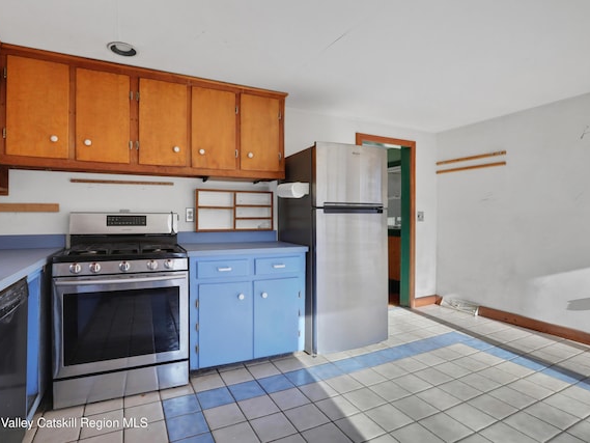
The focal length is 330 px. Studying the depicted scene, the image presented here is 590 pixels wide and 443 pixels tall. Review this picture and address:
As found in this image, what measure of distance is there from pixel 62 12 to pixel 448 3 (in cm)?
214

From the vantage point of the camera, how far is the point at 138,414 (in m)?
1.97

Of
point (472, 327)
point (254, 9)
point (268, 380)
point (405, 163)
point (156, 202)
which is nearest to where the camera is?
point (254, 9)

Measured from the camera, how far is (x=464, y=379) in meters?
2.50

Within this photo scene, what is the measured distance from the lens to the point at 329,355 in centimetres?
288

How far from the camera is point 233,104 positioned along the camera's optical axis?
286 centimetres

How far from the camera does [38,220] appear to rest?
250 cm

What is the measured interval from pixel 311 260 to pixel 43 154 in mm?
2125

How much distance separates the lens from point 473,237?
13.6ft

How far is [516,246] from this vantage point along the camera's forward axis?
3.73 metres

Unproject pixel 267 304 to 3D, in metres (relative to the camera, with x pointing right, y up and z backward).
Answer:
(-0.23, -0.67, -2.67)

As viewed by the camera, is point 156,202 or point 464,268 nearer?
point 156,202

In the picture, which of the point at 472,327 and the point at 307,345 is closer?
the point at 307,345

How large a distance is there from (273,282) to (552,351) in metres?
2.58

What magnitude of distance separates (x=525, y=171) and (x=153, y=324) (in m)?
3.92

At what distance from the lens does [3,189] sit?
233cm

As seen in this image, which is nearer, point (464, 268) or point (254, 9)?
point (254, 9)

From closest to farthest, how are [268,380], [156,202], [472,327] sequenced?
[268,380] < [156,202] < [472,327]

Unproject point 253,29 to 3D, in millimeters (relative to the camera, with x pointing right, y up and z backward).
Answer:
(-259, 1193, -2049)

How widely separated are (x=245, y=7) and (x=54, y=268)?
1.91 metres

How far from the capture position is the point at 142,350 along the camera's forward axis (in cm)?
221

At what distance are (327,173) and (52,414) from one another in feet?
8.14

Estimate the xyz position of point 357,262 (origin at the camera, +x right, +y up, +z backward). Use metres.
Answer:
(0.54, -0.36, -2.92)
